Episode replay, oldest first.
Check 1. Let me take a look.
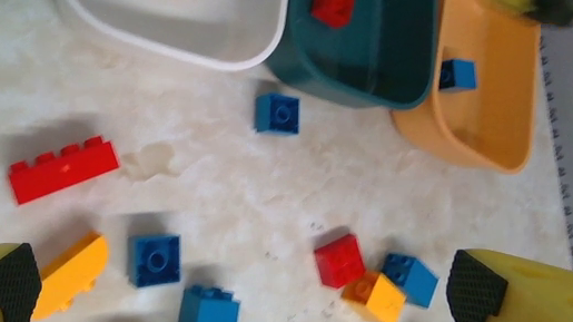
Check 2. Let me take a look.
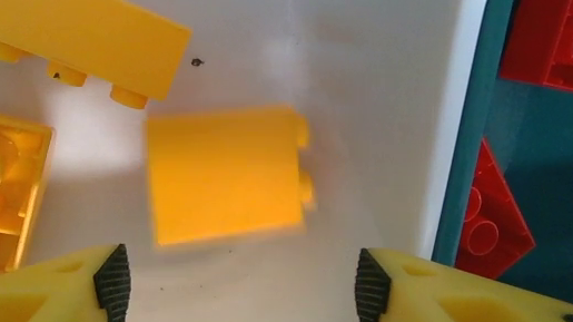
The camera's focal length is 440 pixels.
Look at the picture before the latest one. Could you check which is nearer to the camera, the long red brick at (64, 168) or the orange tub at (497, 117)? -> the long red brick
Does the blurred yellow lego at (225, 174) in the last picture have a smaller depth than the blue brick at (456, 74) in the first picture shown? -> yes
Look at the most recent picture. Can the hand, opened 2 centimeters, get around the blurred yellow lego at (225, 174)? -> no
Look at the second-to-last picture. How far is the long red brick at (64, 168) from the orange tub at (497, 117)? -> 47.1 centimeters
